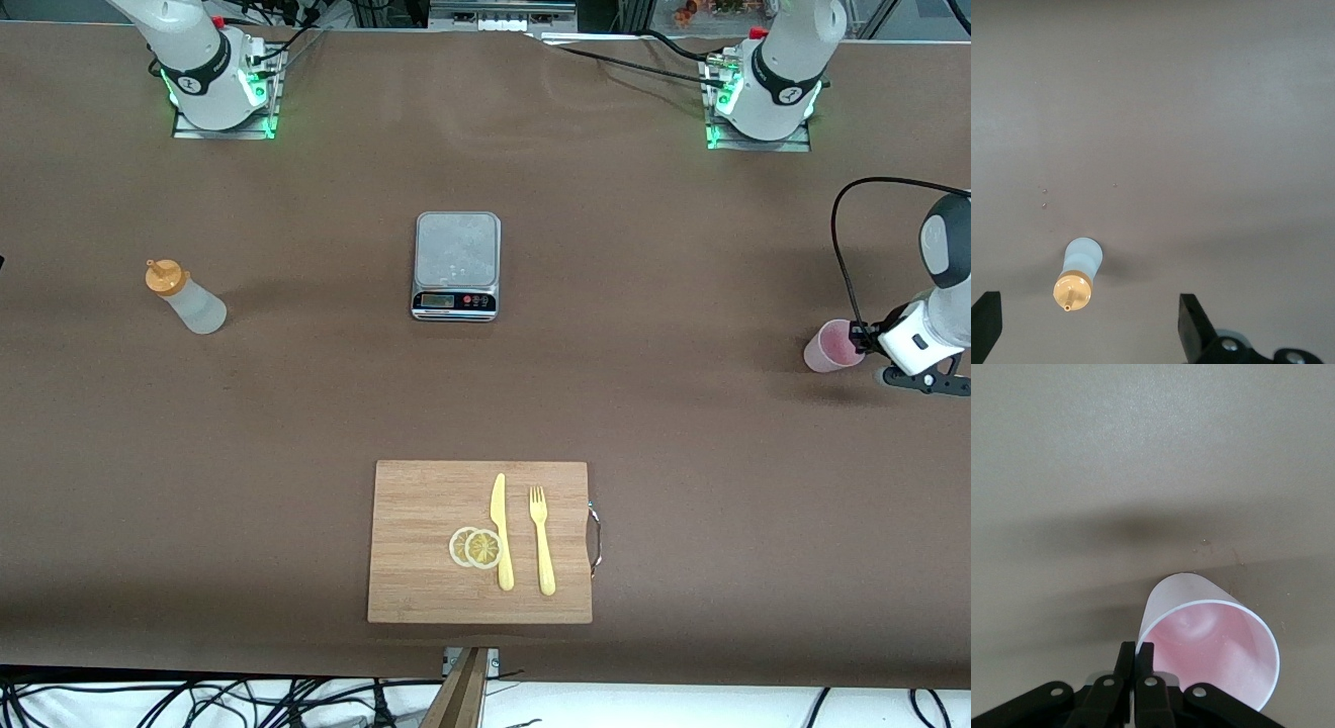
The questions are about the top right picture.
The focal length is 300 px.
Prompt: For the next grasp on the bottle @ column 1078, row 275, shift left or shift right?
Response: My answer: left.

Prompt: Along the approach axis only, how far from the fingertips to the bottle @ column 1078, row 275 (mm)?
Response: Around 244 mm to go.

